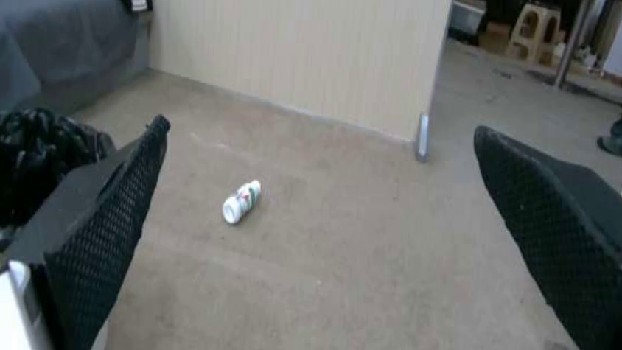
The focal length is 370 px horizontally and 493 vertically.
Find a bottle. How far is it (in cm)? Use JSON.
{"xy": [240, 201], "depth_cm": 90.5}
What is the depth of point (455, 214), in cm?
113.2
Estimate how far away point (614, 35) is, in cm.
436.9
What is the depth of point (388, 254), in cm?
92.1
